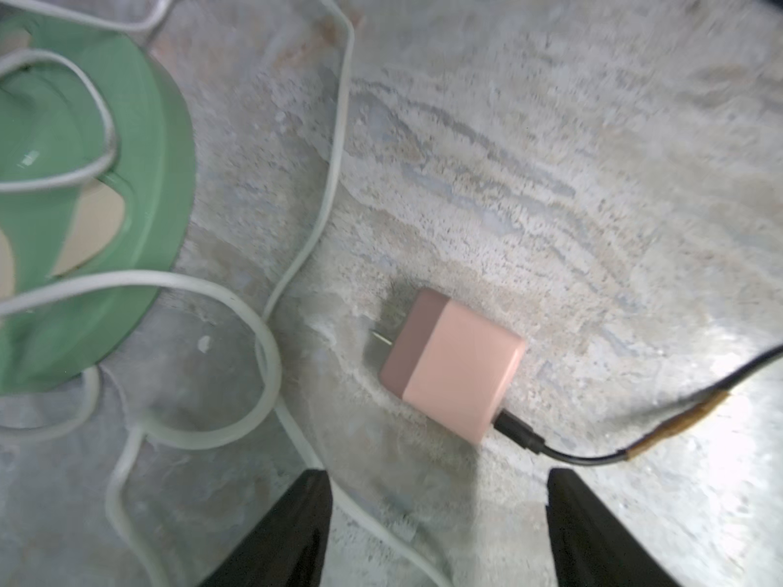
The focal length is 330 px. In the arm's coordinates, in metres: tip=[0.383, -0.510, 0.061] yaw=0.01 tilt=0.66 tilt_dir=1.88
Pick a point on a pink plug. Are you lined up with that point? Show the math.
Pink plug: pixel (454, 363)
Going straight down, the gripper lands at: (463, 439)
Gap right in the picture ≈ 0.000 m
Gap up in the picture ≈ 0.032 m
Picture right, in the arm's axes = (cos(yaw), sin(yaw)) = (cos(0.01), sin(0.01)) = (1.000, 0.010)
Picture up, in the arm's axes = (-sin(yaw), cos(yaw)) = (-0.010, 1.000)
Move = gap right * picture right + gap up * picture up = 0.000 * (1.000, 0.010) + 0.032 * (-0.010, 1.000) = (0.000, 0.032) m
New position = tip + move = (0.383, -0.510) + (0.000, 0.032) = (0.383, -0.478) m
Length of the move = sqrt(0.000^2 + 0.032^2) = 0.032 m
Lined up (within 0.02 m)? 0.032 >= 0.02, so no
